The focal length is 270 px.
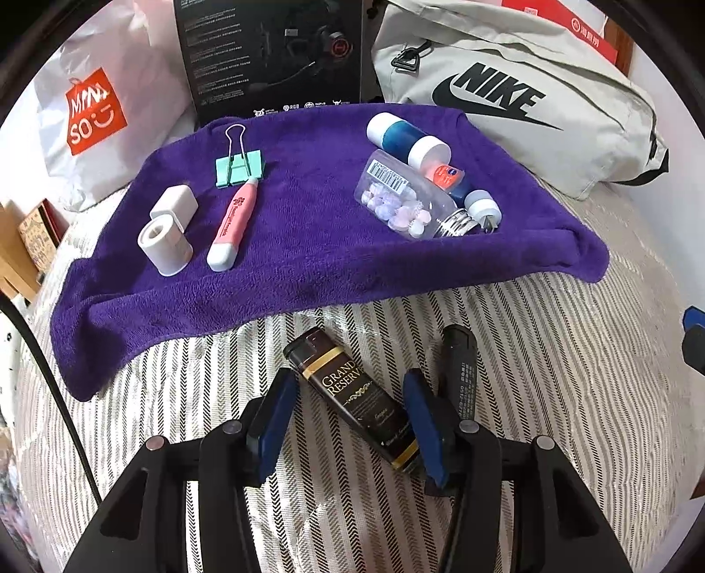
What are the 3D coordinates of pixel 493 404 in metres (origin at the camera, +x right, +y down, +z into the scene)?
(0.073, 0.049, 0.116)

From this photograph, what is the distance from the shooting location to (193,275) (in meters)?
0.152

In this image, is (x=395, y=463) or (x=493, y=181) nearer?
(x=395, y=463)

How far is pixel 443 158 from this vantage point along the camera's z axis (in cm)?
18.4

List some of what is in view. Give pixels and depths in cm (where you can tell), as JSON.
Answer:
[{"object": "bed", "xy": [529, 353], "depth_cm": 12.9}, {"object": "mint binder clip", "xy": [240, 165], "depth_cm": 19.2}, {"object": "white Miniso bag", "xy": [102, 110]}, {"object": "pale grey Nike bag", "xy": [529, 102]}, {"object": "blue-and-white jar", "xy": [408, 137], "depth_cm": 18.2}, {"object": "small orange-capped blue tin", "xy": [450, 174], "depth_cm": 17.2}]

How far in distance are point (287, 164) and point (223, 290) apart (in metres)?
0.153

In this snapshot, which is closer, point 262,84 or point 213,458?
point 213,458

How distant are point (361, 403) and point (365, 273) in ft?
0.187

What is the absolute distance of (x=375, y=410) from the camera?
0.109 m

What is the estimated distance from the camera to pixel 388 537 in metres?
0.085

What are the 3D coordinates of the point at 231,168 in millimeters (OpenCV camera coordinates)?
(-99, -116, 191)

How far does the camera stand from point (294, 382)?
0.374 ft

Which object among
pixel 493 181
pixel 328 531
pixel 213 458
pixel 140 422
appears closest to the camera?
pixel 213 458

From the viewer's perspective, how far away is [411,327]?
0.138 metres

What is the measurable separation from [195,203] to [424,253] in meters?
0.174

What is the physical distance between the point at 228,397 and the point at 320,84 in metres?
0.337

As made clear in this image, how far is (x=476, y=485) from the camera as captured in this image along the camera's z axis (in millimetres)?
52

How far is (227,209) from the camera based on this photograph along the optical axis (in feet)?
0.596
